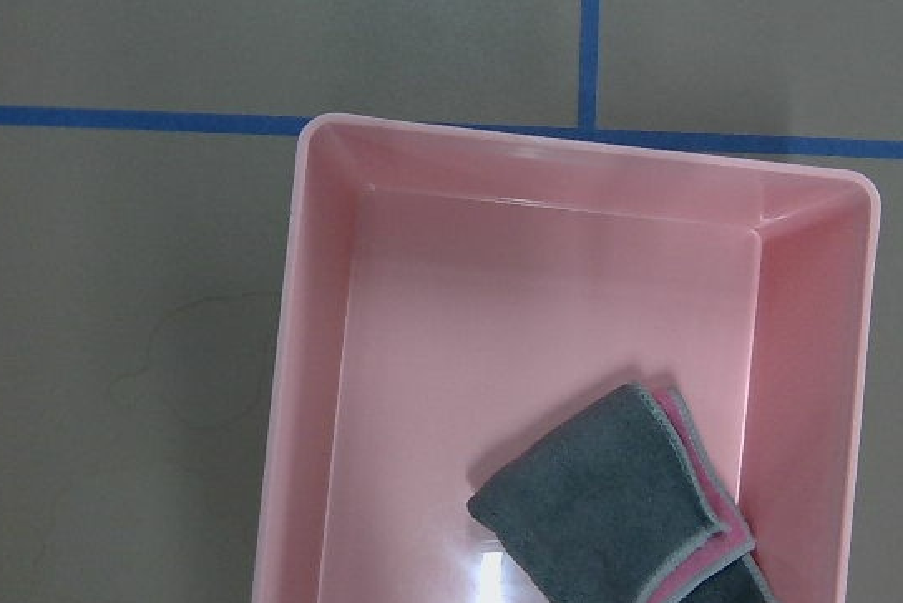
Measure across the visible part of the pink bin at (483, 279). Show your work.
Real size ≈ 24.7 cm
Edges: (271, 418), (854, 474)
Size in pixels = √((854 − 271)² + (474 − 418)²) = 586 px
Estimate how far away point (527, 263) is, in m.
0.42
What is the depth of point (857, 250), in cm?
33.6
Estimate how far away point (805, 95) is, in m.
0.43
